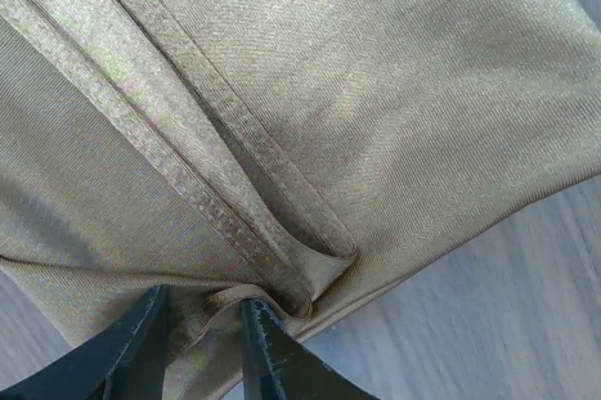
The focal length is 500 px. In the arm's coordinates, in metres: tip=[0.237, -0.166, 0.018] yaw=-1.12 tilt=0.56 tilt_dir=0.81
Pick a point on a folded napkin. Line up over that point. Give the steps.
Folded napkin: at (327, 99)
Where the gripper would land: (204, 301)
Gap right in the picture ≈ 0.031 m
Gap up in the picture ≈ 0.058 m
Picture right, in the arm's axes = (cos(yaw), sin(yaw)) = (cos(-1.12), sin(-1.12)) = (0.436, -0.900)
Picture up, in the arm's axes = (-sin(yaw), cos(yaw)) = (0.900, 0.436)
Move = gap right × picture right + gap up × picture up = 0.031 × (0.436, -0.900) + 0.058 × (0.900, 0.436) = (0.066, -0.003) m
Target = tip + move = (0.237, -0.166) + (0.066, -0.003) = (0.303, -0.169) m
Length of the move = √(0.066² + (-0.003)²) = 0.066 m
Lined up to begin with (within 0.02 m)? 0.066 ≥ 0.02, so no
